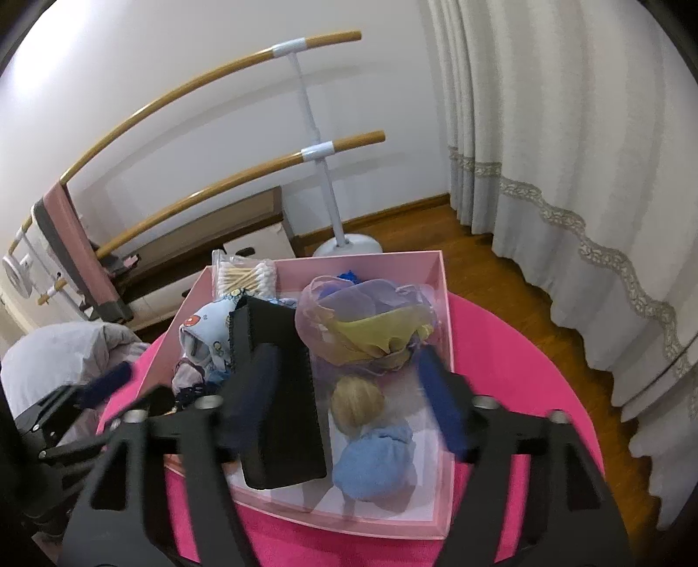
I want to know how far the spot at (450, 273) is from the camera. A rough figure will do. The spot at (450, 273) sits about 1247 mm away.
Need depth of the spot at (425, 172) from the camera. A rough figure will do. Depth: 1580 mm.
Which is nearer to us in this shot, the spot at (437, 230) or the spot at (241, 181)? Looks like the spot at (241, 181).
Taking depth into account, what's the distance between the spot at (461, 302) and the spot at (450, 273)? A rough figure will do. Somewhere around 1069 mm.
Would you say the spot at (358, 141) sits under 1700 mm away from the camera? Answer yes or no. Yes.
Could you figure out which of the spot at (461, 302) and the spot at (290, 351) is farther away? The more distant is the spot at (461, 302).
